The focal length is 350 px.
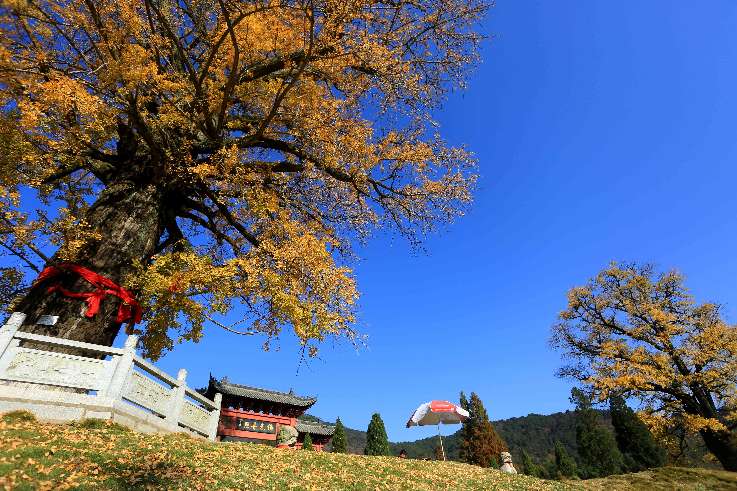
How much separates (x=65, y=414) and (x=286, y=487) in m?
3.25

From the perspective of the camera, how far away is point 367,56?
21.9ft

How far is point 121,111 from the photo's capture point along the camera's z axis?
6.23 metres

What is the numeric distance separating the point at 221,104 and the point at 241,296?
152 inches

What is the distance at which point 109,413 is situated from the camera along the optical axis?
522 cm

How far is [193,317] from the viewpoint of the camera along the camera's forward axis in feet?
21.8

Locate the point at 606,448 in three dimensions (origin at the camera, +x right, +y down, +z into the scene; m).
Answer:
(19.90, 16.95, 29.00)

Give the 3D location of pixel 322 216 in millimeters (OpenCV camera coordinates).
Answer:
(-1360, -865, 10180)

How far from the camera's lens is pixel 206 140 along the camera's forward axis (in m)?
7.93

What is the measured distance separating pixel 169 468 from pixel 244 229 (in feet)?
16.9

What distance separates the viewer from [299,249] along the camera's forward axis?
709 centimetres

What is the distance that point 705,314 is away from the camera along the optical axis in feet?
42.9

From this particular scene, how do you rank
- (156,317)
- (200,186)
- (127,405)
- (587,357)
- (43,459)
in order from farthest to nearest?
(587,357) → (200,186) → (156,317) → (127,405) → (43,459)

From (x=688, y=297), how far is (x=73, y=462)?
60.3 ft

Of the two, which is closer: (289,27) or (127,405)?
(127,405)

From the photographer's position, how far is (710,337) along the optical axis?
39.3 feet

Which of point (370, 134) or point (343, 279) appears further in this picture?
point (370, 134)

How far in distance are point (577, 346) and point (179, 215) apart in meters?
15.8

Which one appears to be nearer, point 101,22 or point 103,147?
point 101,22

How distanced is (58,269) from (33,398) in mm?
1986

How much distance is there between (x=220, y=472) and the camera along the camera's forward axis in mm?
4785

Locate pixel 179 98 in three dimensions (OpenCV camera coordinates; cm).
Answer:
(-390, -304, 716)

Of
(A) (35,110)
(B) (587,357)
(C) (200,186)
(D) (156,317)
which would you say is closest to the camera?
(A) (35,110)
